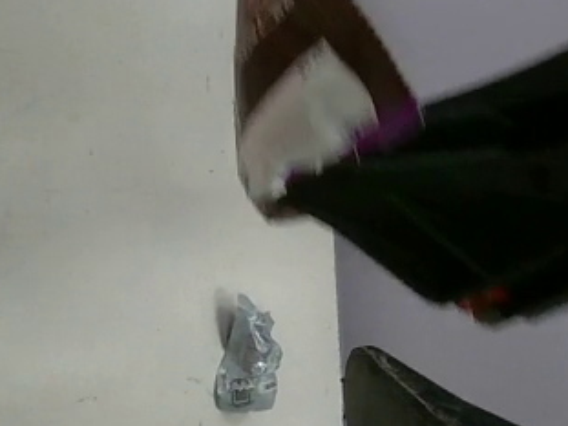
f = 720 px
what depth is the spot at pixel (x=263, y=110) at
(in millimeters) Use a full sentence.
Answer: In this image, the depth of the spot at pixel (x=263, y=110) is roughly 193 mm.
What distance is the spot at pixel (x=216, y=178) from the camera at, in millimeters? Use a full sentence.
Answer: The camera sees the spot at pixel (x=216, y=178) at a depth of 572 mm.
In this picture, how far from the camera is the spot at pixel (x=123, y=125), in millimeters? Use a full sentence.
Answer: From the viewpoint of this photo, the spot at pixel (x=123, y=125) is 484 mm away.
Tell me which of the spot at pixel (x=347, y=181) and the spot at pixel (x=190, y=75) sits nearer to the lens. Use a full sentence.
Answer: Between the spot at pixel (x=190, y=75) and the spot at pixel (x=347, y=181), the nearer to the camera turns out to be the spot at pixel (x=347, y=181).
